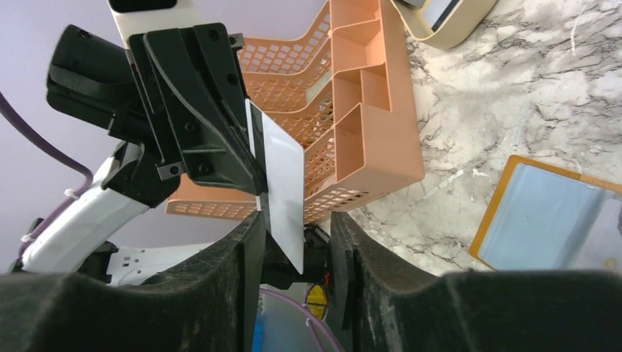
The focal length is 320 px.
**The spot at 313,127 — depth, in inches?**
23.7 inches, roughly.

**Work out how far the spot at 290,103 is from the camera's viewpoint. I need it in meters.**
The spot at 290,103 sits about 0.626 meters away.

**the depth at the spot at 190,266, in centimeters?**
8.3 centimeters, roughly.

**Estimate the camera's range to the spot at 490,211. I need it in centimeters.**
29.5 centimeters, roughly.

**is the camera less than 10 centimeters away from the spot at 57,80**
No.

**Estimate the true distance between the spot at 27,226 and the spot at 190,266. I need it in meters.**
Around 0.752 meters.

